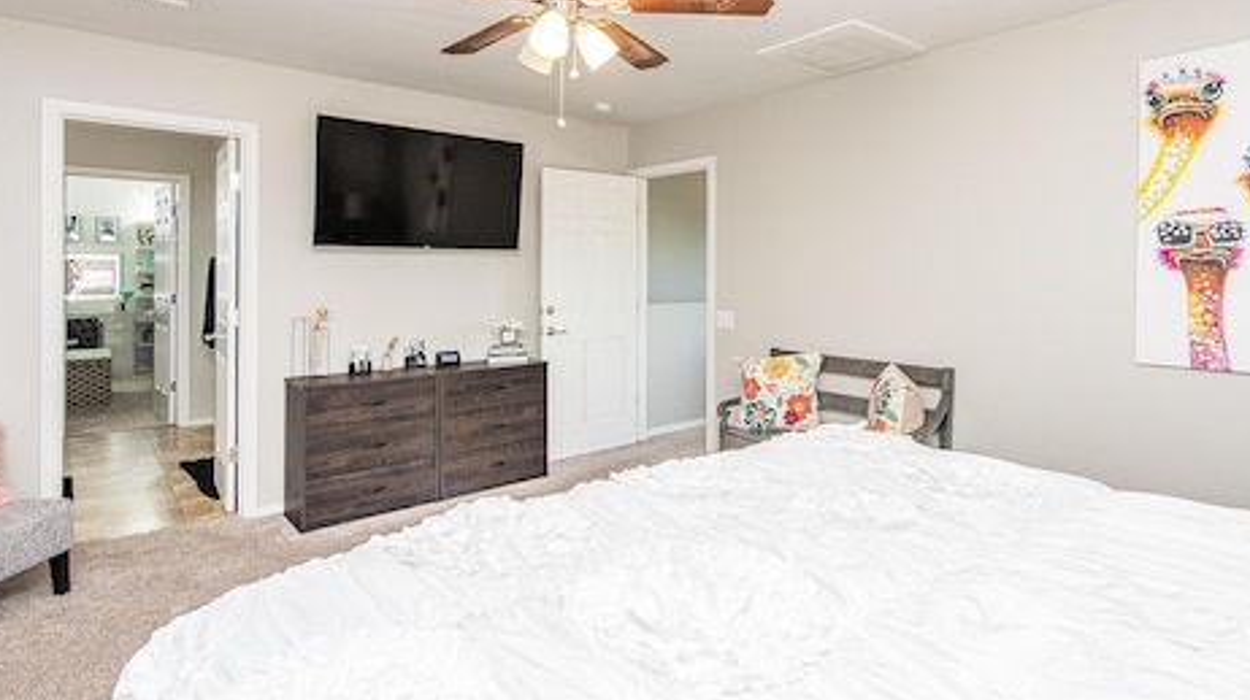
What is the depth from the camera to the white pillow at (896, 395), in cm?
352.4
